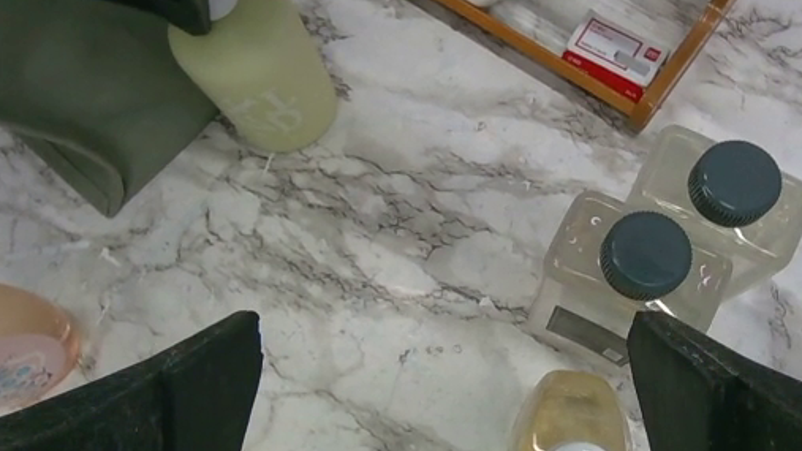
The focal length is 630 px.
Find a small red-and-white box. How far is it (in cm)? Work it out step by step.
Location: (614, 56)
Edge pixels: (575, 29), (652, 76)
Span in the image = √((652 - 575)² + (76 - 29)²) = 90 px
Physical span ≈ 6.7 cm
Distance = focal length · physical span / span in the image = 630 · 6.7 / 90 = 46.9 cm
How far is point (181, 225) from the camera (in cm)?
45.2
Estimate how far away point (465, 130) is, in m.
0.467
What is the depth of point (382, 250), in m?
0.441
